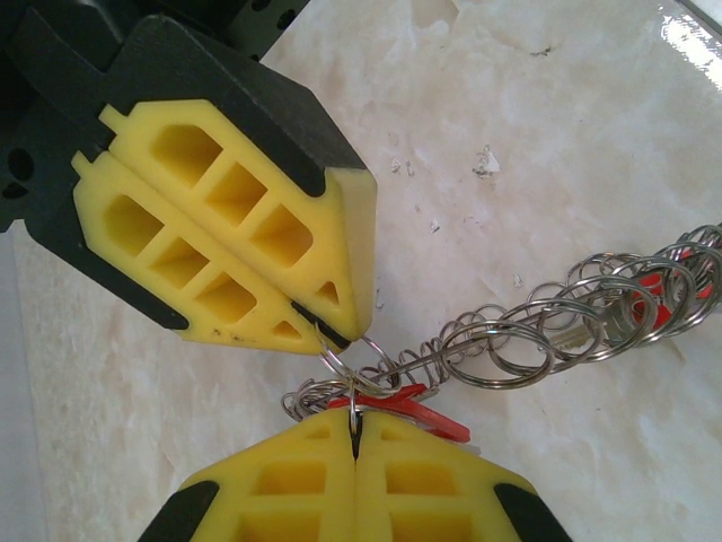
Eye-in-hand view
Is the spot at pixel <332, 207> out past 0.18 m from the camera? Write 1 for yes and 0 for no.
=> 0
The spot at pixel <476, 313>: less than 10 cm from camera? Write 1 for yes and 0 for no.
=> 0
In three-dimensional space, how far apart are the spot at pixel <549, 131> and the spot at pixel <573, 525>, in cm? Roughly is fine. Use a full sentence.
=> The straight-line distance between the spot at pixel <549, 131> and the spot at pixel <573, 525> is 18 cm.
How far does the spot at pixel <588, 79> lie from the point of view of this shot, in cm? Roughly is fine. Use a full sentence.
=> Along the camera's viewing axis, the spot at pixel <588, 79> is 21 cm out.
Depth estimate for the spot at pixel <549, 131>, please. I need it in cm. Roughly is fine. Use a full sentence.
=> Measured from the camera, the spot at pixel <549, 131> is 21 cm away.
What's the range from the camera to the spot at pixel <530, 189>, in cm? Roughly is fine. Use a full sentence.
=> The spot at pixel <530, 189> has a depth from the camera of 22 cm.
